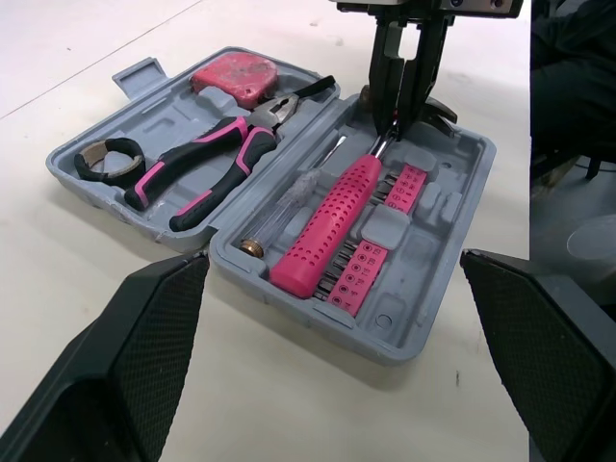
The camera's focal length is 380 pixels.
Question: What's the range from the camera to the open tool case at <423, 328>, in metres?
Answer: 0.177 metres

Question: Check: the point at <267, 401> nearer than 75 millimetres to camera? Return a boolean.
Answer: false

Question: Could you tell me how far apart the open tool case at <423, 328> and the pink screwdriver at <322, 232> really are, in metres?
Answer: 0.073 metres

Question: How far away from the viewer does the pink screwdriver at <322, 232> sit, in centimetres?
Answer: 21.1 centimetres

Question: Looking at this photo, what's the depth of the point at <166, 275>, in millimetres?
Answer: 76 millimetres

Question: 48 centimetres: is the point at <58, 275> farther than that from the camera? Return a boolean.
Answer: false

